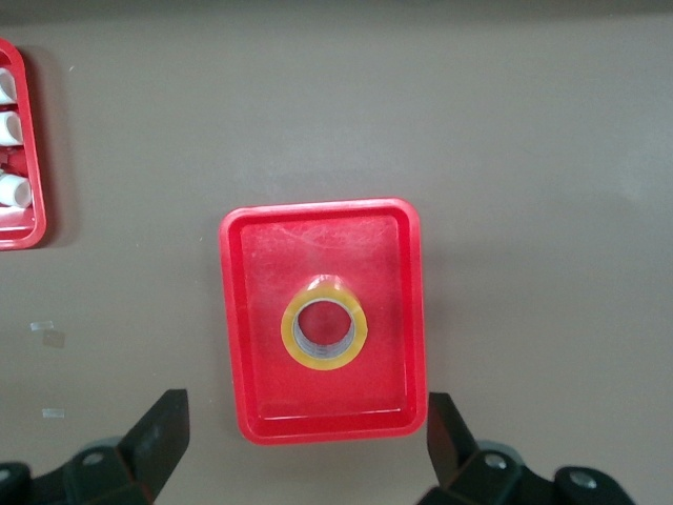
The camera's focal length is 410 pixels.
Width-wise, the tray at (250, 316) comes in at 266mm.
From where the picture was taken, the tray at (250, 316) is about 575mm away.
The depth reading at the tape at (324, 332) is 580mm.
